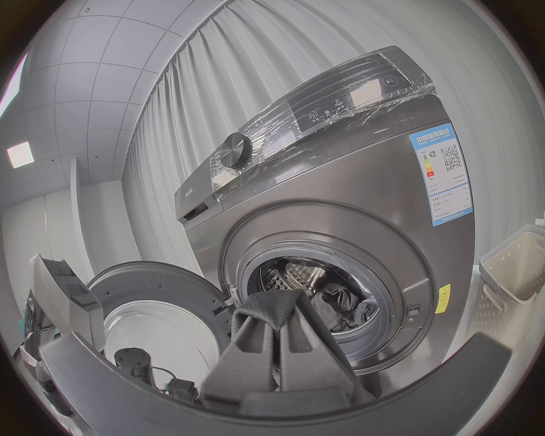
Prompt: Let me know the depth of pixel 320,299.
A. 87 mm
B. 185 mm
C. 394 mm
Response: C

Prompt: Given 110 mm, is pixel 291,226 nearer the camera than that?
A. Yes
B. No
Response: B

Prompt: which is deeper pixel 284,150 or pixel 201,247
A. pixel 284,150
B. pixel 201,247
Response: B

